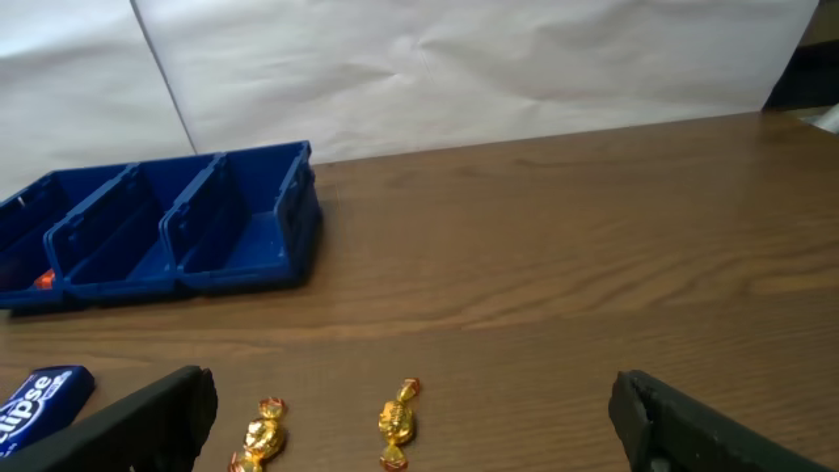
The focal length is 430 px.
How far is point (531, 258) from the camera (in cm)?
38.5
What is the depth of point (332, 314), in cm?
35.5
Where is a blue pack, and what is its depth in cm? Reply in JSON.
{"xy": [39, 412], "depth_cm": 27.2}
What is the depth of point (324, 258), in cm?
41.9
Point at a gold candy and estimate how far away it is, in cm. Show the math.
Location: (397, 428)
Endpoints: (380, 422), (415, 426)
Size in the image = √((415 − 380)² + (426 − 422)²) = 35 px
Real size ≈ 2.1 cm
Depth = focal length × real size ÷ size in the image = 430 × 2.1 ÷ 35 = 25.8 cm
